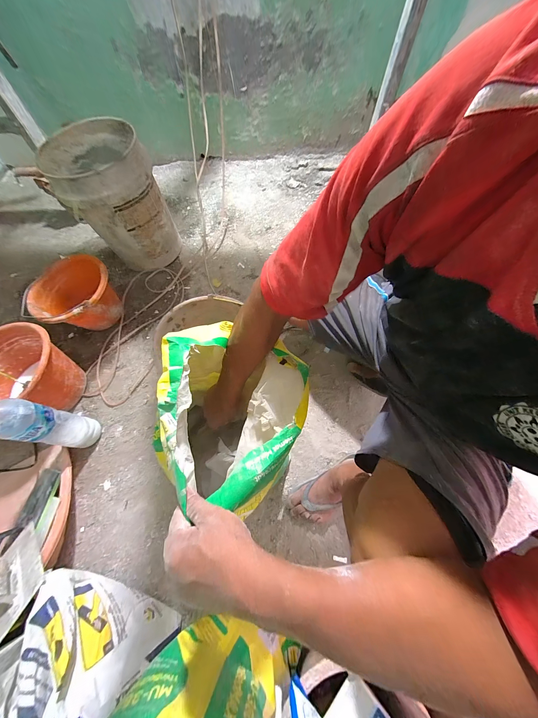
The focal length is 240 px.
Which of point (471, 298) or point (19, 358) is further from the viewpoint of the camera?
point (19, 358)

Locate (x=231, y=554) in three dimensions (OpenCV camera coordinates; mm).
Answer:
(-35, 180, 217)

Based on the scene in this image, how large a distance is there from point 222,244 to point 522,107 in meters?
1.042

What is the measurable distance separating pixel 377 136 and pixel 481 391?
0.726 ft

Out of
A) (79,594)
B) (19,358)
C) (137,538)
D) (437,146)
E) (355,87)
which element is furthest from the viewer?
(355,87)

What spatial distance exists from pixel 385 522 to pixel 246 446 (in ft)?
0.721

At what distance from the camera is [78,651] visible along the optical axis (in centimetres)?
41.4

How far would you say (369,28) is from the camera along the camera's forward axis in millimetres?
808

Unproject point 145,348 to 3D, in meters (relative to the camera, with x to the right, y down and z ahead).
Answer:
(-0.440, -0.038, 0.843)

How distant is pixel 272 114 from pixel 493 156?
135.8cm

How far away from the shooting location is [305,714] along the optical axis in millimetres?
356

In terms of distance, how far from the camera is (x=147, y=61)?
937mm

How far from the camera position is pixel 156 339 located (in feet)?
2.041

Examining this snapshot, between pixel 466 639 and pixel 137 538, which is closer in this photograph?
pixel 466 639

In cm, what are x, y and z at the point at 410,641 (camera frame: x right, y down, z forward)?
(10.6, 21.1, 17.6)

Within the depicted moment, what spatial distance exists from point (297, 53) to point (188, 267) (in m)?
0.891

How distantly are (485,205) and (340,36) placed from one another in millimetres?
1241

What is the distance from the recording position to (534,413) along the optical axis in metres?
0.176

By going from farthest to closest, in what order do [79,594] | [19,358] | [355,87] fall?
[355,87] → [19,358] → [79,594]

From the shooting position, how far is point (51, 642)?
40.5 centimetres

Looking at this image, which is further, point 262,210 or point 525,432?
point 262,210

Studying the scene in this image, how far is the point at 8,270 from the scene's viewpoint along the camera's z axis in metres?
1.002

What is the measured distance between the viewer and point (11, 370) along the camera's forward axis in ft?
2.445
